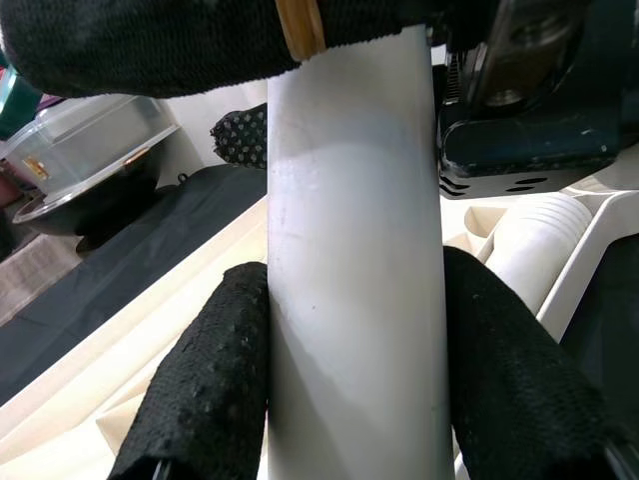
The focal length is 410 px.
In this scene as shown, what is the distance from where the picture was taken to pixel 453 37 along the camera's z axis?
6.3 cm

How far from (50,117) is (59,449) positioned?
613 mm

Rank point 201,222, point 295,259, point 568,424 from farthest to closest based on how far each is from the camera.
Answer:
1. point 201,222
2. point 295,259
3. point 568,424

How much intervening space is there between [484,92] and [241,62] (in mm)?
38

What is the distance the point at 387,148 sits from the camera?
78 millimetres

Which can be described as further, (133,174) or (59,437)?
(133,174)

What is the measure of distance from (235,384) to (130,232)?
0.696m

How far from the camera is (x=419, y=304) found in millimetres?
74

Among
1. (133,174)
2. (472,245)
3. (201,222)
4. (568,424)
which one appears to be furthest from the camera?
(133,174)

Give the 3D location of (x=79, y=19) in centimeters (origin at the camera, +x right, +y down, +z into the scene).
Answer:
(-3.6, -3.2, 5.9)

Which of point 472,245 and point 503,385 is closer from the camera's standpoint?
point 503,385

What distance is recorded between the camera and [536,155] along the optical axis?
0.215ft

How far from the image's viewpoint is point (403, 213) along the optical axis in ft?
0.252

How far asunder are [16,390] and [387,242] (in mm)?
483

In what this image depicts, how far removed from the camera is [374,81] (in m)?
0.079

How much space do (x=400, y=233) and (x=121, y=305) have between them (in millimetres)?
472

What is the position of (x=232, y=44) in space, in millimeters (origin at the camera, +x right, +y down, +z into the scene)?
(-13, -28, 59)

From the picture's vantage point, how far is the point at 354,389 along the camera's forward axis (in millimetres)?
70

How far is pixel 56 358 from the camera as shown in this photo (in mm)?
424

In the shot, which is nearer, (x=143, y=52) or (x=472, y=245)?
(x=143, y=52)

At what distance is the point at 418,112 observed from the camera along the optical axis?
8.2 cm

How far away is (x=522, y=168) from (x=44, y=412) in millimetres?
397

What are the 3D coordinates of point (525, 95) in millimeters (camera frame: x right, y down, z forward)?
(32, -22, 63)
